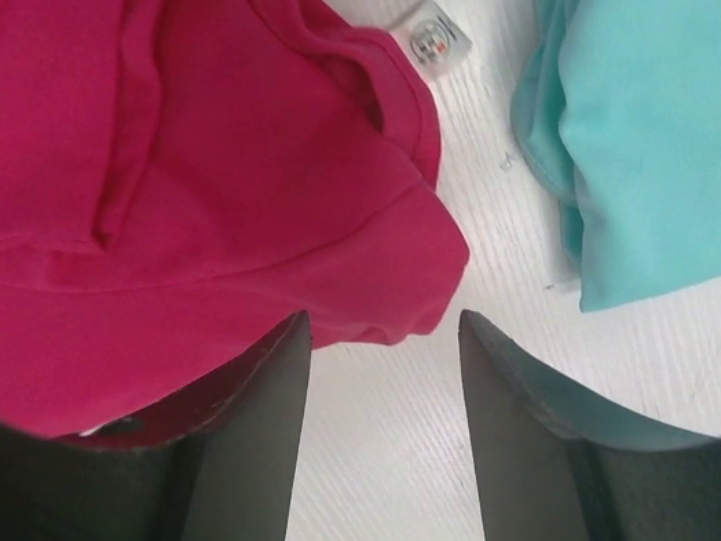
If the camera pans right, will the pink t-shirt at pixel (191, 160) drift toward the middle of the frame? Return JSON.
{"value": "no"}
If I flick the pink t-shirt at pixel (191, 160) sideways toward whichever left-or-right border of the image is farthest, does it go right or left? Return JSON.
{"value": "right"}
